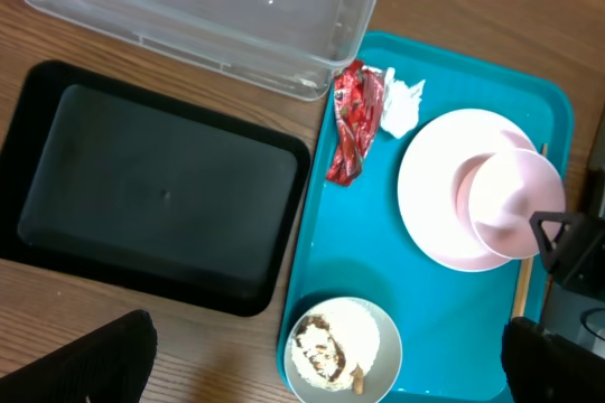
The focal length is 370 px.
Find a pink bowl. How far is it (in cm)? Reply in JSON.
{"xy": [517, 186], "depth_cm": 43.5}
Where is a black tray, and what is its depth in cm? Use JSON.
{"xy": [143, 190], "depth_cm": 37.7}
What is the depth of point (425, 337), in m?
0.430
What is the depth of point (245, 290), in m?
0.396
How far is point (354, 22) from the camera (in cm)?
34.1
